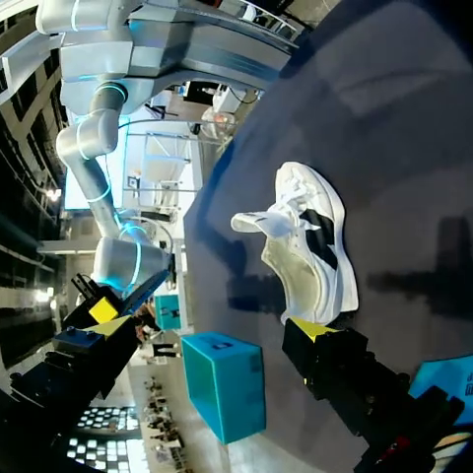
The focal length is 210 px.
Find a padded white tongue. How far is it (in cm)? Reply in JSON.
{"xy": [273, 224], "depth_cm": 25.7}
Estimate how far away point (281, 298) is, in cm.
43.4
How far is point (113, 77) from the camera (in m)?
0.469
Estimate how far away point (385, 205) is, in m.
0.211
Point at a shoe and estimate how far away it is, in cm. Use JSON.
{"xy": [304, 224], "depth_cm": 27.9}
